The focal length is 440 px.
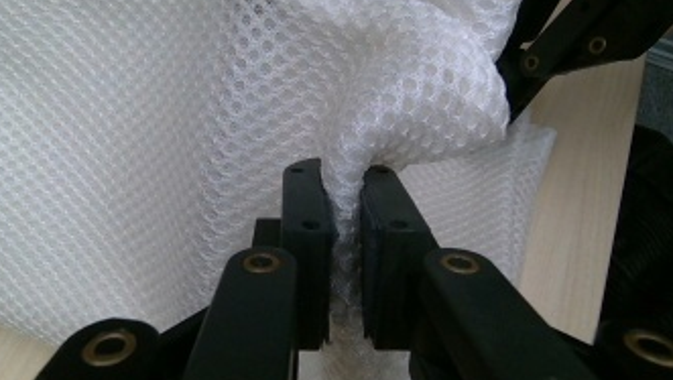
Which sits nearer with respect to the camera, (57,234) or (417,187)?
(57,234)

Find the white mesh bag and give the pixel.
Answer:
(127,127)

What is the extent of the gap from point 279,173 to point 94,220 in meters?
0.069

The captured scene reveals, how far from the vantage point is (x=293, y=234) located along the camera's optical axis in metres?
0.079

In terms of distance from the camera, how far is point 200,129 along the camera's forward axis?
0.115m

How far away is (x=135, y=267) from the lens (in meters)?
0.140

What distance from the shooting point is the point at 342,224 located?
95 mm

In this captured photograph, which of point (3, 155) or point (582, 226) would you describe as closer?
point (3, 155)

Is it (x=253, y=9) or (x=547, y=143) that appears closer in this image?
(x=253, y=9)

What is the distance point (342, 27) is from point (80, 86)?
3.25 inches

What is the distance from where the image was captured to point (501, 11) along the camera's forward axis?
0.346ft

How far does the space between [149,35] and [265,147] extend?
0.147ft

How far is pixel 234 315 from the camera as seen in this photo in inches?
2.38

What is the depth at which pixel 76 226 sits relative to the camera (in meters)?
0.138

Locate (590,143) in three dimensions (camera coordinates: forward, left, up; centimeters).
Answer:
(21.3, -11.7, 2.2)

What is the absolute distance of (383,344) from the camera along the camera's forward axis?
0.083 metres

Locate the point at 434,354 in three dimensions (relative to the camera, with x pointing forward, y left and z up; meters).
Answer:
(0.074, -0.016, -0.027)

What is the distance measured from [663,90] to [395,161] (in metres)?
1.104
